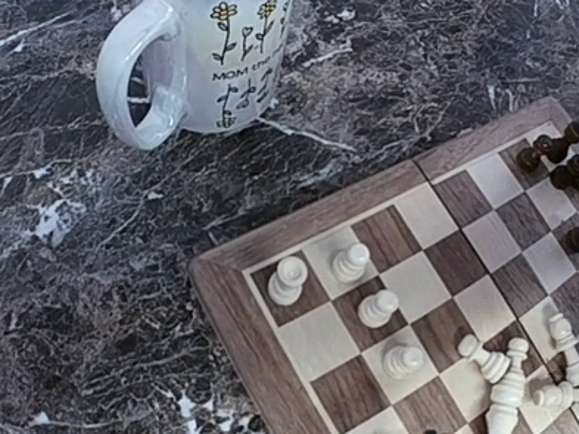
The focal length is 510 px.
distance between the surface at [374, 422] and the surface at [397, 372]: 2.7 cm
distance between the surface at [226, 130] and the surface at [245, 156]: 2.0 cm
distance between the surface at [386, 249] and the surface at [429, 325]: 4.7 cm
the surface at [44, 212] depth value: 27.6 cm
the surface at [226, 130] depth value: 30.4 cm
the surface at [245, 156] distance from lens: 30.8 cm
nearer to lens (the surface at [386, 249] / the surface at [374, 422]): the surface at [374, 422]
